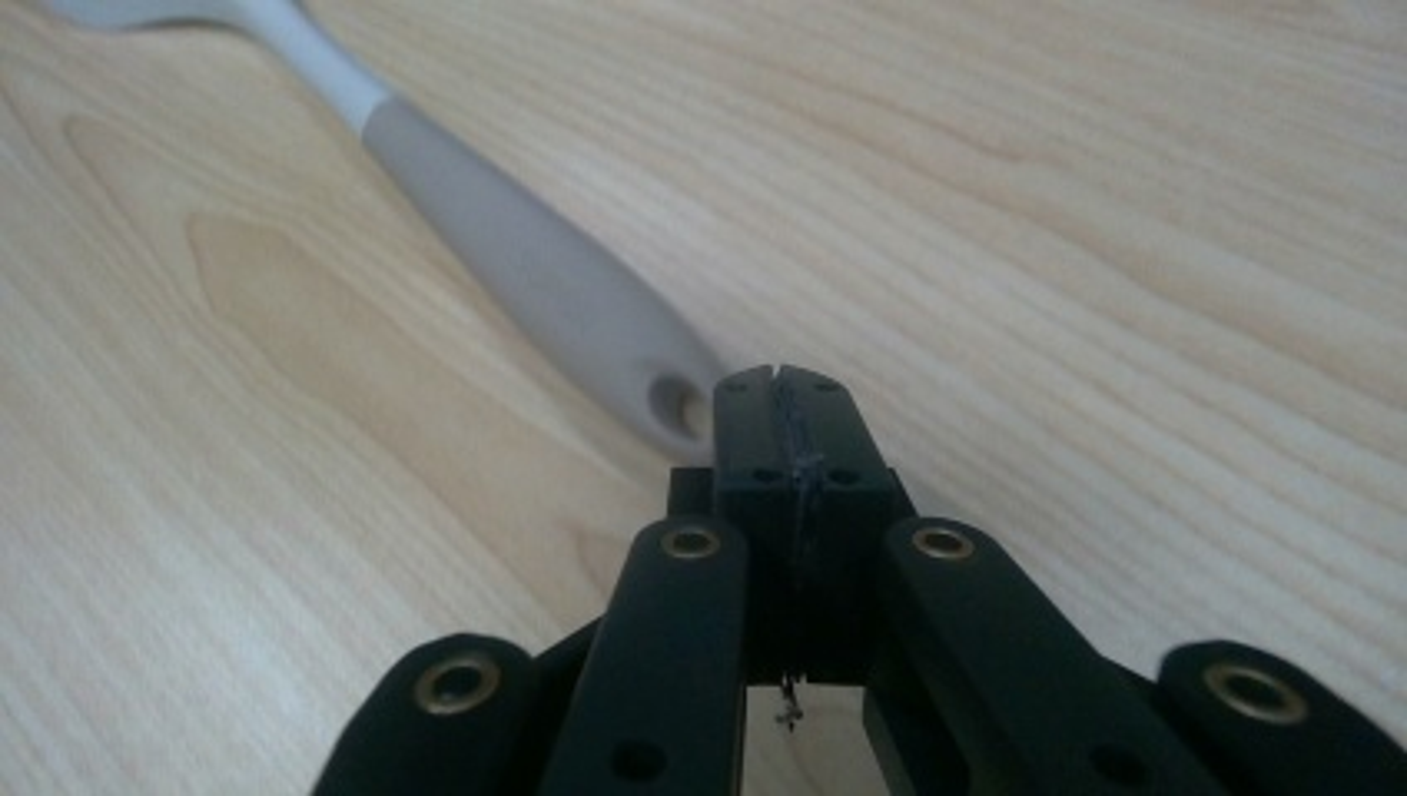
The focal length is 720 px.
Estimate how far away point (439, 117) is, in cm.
18.3
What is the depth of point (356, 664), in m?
0.118
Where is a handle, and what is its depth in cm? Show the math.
Position in the image: (592, 316)
Edges: (511, 316), (582, 237)
Span in the image = √((582 - 511)² + (316 - 237)²) = 106 px
Real span ≈ 2.3 cm
Depth = focal length × real span / span in the image = 720 × 2.3 / 106 = 15.6 cm
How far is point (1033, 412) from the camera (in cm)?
13.4
